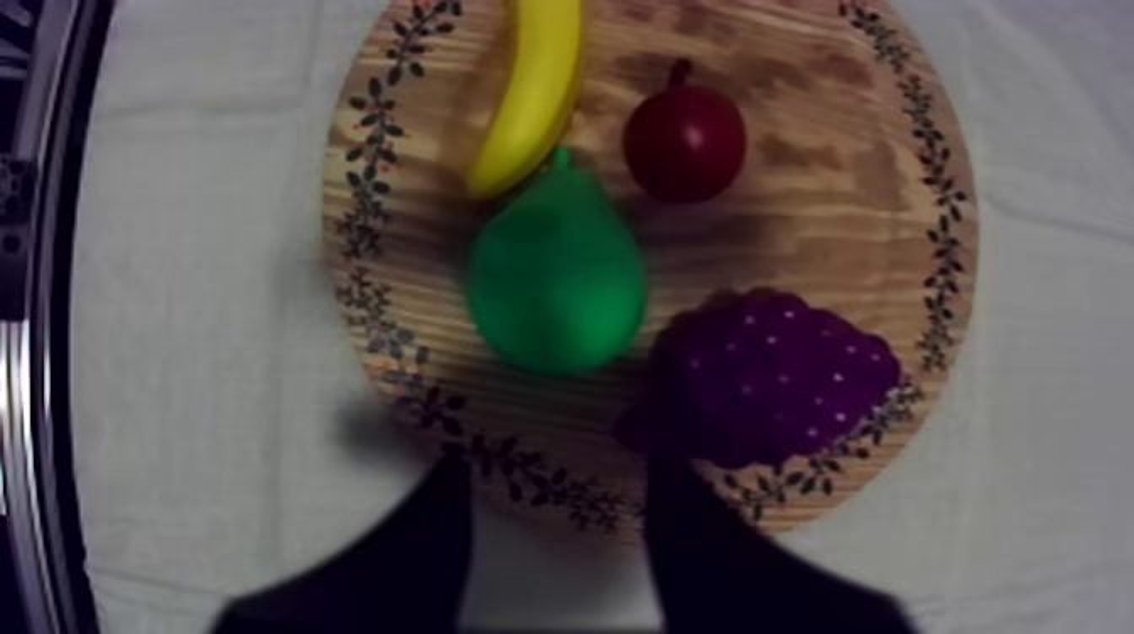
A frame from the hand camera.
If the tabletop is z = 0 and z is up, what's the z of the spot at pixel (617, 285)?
5.2 centimetres.
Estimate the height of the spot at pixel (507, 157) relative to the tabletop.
2.3 centimetres.
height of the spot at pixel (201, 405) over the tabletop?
0.0 centimetres.
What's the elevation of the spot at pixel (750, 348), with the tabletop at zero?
4.3 centimetres.
